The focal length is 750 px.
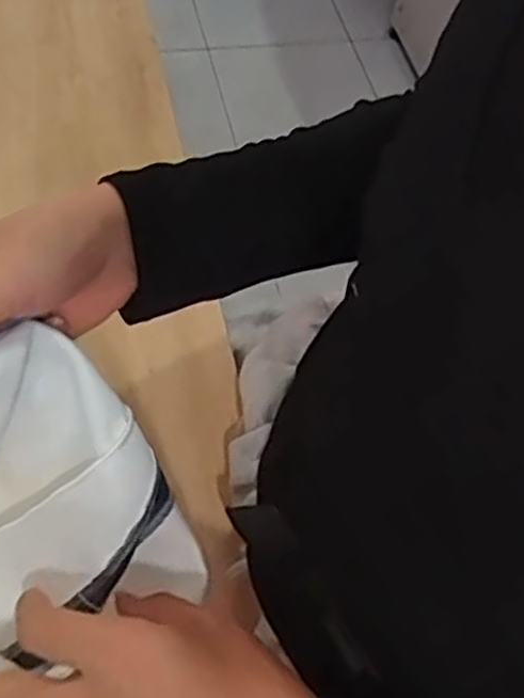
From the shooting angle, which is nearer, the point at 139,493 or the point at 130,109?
the point at 139,493

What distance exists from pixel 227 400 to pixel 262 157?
7.99 inches

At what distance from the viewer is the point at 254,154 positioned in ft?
1.453

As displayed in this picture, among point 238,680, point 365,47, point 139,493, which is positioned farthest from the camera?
point 365,47

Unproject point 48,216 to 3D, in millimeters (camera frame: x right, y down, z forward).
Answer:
(-105, -66, 355)

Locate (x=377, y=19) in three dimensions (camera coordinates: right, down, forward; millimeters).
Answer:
(332, -960, 2148)

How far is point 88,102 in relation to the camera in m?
0.718

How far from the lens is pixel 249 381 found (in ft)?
1.798

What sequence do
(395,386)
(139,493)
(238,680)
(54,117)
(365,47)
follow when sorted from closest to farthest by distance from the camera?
(238,680) → (395,386) → (139,493) → (54,117) → (365,47)

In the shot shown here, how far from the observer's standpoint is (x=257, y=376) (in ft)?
1.790

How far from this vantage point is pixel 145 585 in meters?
0.408

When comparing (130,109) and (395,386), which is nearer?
(395,386)

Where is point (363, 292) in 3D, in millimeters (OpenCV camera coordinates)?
(47, -28, 363)

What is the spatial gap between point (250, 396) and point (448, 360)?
21.0 centimetres

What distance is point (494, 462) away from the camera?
34.1 cm

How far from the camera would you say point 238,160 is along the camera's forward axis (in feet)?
1.430

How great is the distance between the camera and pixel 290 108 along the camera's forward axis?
7.046 feet

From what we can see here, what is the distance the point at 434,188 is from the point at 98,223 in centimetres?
16.0

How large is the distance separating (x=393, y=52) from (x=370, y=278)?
6.570 feet

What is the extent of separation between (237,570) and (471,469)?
193 millimetres

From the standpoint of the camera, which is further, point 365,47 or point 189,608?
point 365,47

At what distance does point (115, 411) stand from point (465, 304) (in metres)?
0.183

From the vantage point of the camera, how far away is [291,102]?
7.053 ft
